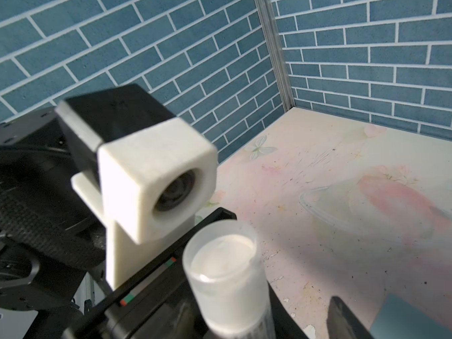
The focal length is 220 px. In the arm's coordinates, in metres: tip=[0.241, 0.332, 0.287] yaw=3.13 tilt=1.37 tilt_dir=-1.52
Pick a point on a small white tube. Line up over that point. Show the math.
Small white tube: at (224, 269)
Going straight down, the gripper lands at: (254, 309)
Offset right in the image ≈ 0.002 m
Offset up in the image ≈ -0.003 m
Image right, in the arm's axes = (cos(yaw), sin(yaw)) = (cos(3.13), sin(3.13)) = (-1.000, 0.012)
Image up, in the arm's axes = (-sin(yaw), cos(yaw)) = (-0.012, -1.000)
Move = offset right * image right + offset up * image up = 0.002 * (-1.000, 0.012) + (-0.003) * (-0.012, -1.000) = (-0.002, 0.003) m
Goal = tip + move = (0.241, 0.332) + (-0.002, 0.003) = (0.239, 0.335) m
Length of the move = sqrt((-0.002)^2 + 0.003^2) = 0.004 m
Lined up already (within 0.02 m)? 0.004 < 0.02, so yes
